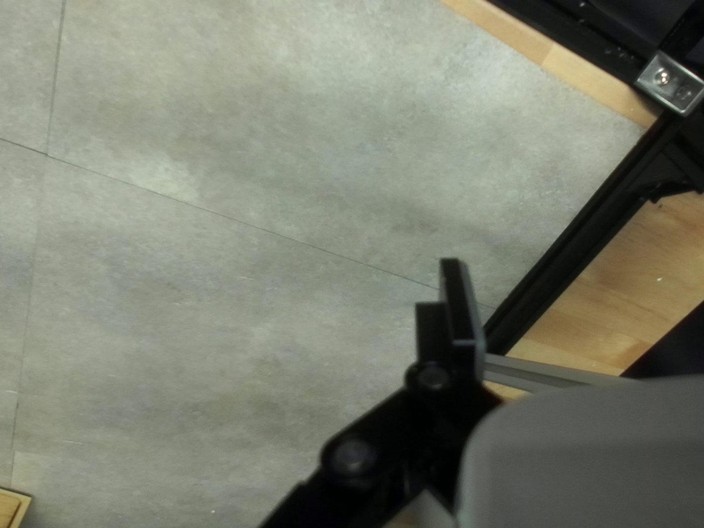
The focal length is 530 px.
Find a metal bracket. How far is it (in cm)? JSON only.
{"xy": [668, 81], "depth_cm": 29.2}
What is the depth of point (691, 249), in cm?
38.7
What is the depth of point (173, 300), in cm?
36.9
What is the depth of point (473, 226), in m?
0.352
